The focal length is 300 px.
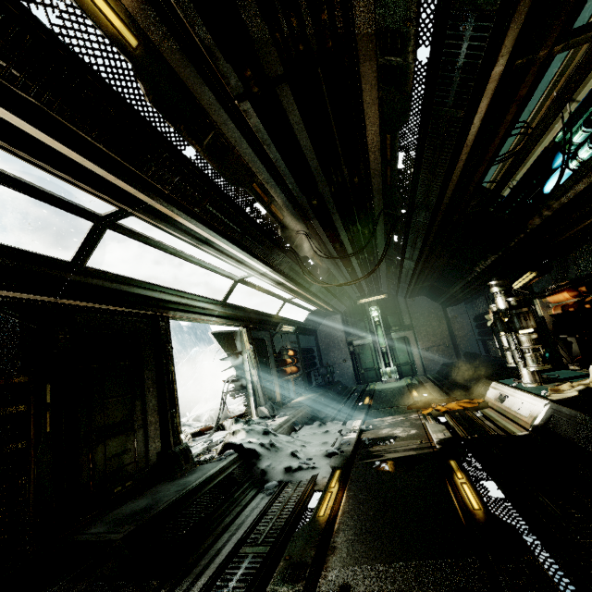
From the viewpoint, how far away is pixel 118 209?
363 cm

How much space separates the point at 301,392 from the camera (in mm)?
12609

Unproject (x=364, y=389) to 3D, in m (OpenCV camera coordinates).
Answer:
(3.28, 4.47, 14.09)

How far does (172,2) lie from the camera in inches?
97.8

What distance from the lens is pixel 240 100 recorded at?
350 cm

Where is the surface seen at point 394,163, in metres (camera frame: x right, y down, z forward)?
(1.54, -2.07, 4.61)

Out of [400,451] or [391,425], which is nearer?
[400,451]

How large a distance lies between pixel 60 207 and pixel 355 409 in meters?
9.50

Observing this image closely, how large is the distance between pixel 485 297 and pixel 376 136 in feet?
34.7

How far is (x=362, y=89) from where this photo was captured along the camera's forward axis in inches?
132

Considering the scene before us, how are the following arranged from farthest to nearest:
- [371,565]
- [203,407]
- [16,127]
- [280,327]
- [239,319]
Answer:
1. [203,407]
2. [280,327]
3. [239,319]
4. [371,565]
5. [16,127]

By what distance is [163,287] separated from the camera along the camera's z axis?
5289 mm

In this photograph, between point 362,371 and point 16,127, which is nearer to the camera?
point 16,127

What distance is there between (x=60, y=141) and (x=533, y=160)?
6765 mm

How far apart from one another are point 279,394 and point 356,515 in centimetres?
672

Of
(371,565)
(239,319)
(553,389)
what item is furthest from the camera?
(239,319)

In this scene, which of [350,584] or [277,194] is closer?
[350,584]

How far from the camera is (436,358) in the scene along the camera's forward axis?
15258 mm

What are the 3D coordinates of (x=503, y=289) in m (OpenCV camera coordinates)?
(4.74, -0.16, 6.76)

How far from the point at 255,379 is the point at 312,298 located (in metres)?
3.90

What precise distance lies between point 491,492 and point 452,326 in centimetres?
921

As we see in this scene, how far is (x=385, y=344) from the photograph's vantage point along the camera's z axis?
51.7 ft

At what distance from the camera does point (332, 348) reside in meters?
16.9
